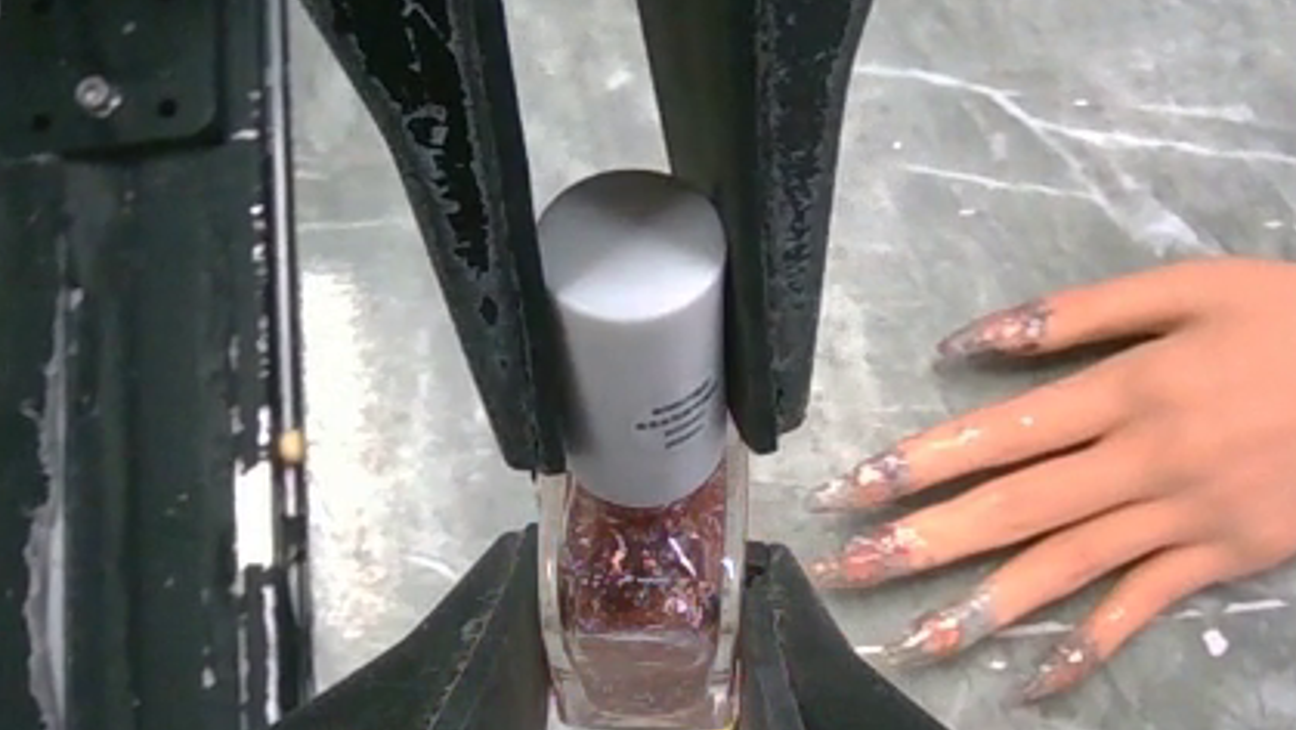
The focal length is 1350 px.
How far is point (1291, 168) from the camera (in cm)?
40.2
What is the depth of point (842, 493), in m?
0.371
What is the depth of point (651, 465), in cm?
12.3
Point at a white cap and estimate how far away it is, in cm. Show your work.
Pixel: (632, 245)
Edges: (565, 347), (721, 328)
Size in the image = sqrt((721 - 565)^2 + (347 - 328)^2) = 157 px
Real size: about 1.3 cm
Distance = focal length * real size / size in the image = 1350 * 1.3 / 157 = 11.2 cm
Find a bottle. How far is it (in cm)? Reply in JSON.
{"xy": [641, 508], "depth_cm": 13.0}
